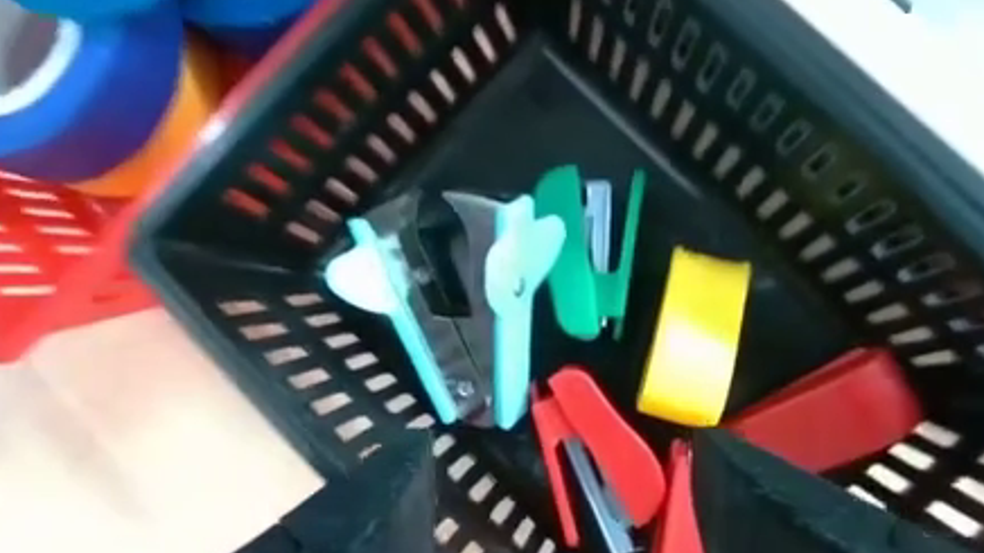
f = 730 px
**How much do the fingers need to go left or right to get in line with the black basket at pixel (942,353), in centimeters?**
8.0 centimeters to the right

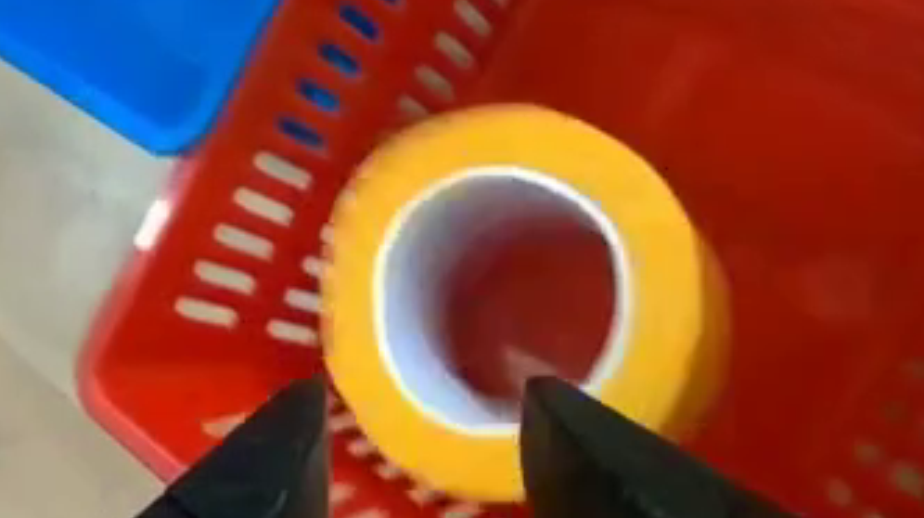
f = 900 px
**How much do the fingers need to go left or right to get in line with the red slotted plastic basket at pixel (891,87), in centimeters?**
8.1 centimeters to the right

